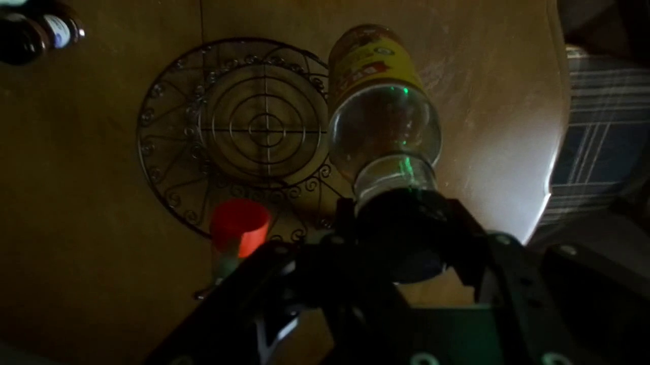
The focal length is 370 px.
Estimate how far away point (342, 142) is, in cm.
19.0
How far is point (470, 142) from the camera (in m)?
0.605
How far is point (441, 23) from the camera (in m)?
0.512
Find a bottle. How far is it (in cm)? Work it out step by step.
Position in the image: (386, 121)
Endpoints: (328, 125), (428, 99)
Span in the image = √((428 − 328)² + (125 − 99)²) = 103 px
Actual span ≈ 5.2 cm
Distance = focal length × actual span ÷ span in the image = 370 × 5.2 ÷ 103 = 18.7 cm
